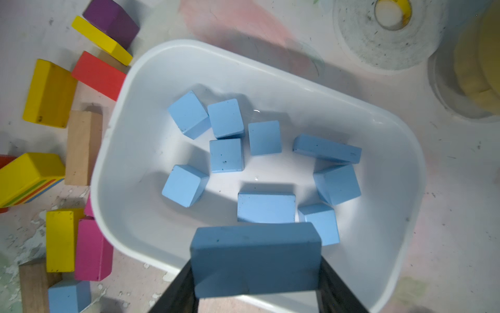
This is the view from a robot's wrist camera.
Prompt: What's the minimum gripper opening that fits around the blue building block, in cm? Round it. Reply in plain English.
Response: About 3 cm, judging by the image.

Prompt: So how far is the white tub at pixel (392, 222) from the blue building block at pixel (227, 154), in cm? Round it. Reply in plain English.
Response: They're about 15 cm apart.

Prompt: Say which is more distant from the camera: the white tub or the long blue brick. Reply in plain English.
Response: The white tub, by depth.

